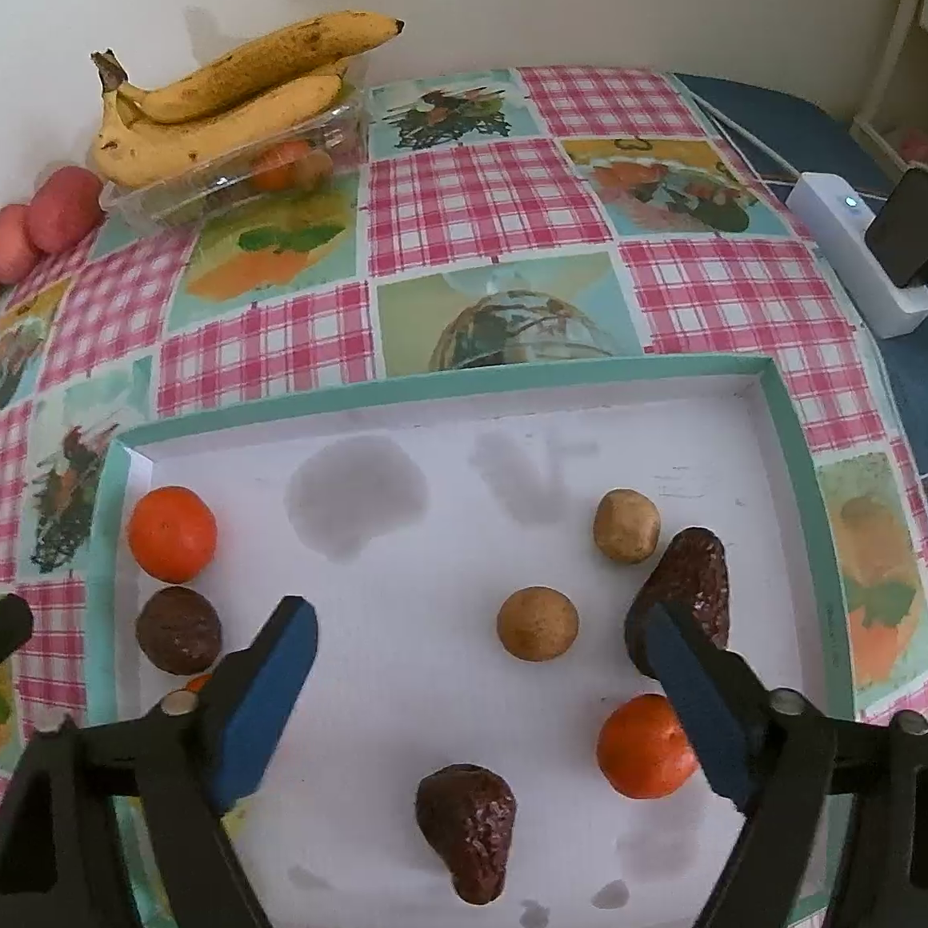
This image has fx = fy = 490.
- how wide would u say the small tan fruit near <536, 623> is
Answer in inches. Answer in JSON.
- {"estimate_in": 1.1}
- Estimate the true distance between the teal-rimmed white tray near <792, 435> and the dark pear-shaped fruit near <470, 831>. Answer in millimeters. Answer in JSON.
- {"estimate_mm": 181}
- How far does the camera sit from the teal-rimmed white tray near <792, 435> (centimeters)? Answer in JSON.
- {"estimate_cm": 16.4}
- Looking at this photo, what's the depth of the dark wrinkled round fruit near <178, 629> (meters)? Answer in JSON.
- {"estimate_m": 0.149}
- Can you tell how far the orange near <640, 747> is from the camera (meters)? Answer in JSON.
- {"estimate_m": 0.128}
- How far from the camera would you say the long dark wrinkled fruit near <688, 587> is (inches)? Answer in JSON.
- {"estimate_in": 5.7}
